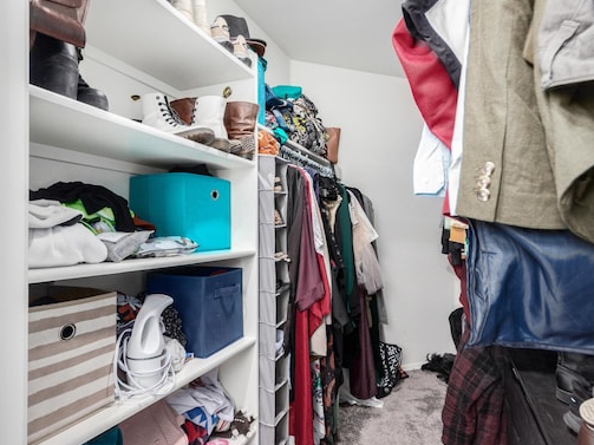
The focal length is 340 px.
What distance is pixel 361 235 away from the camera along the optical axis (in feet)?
7.72

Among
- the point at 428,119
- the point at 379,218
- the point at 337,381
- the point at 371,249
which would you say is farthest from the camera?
the point at 379,218

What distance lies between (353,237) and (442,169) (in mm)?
1648

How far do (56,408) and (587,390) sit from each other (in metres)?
1.15

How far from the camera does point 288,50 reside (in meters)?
2.46

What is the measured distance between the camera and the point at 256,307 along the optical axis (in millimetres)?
1367

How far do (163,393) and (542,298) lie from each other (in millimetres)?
878

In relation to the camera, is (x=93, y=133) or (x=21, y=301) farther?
(x=93, y=133)

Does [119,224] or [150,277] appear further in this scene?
[150,277]

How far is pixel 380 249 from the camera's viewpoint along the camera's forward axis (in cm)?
288

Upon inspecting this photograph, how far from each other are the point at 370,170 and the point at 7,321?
8.65 ft

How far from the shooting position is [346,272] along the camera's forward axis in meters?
1.91

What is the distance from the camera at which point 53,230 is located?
694mm

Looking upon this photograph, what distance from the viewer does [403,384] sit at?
8.72 feet

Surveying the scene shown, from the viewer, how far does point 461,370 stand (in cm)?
181

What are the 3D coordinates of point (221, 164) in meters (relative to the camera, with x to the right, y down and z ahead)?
(-0.28, -0.22, 1.29)

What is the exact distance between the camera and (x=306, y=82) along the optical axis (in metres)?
2.71

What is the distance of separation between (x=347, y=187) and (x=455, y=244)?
3.12 feet

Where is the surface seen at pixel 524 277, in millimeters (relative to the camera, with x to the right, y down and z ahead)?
(332, 81, 514)

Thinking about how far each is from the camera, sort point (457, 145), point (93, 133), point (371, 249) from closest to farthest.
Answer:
1. point (457, 145)
2. point (93, 133)
3. point (371, 249)

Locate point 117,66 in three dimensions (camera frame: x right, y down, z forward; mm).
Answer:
(-614, -532, 1159)

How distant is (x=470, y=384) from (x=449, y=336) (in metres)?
1.29
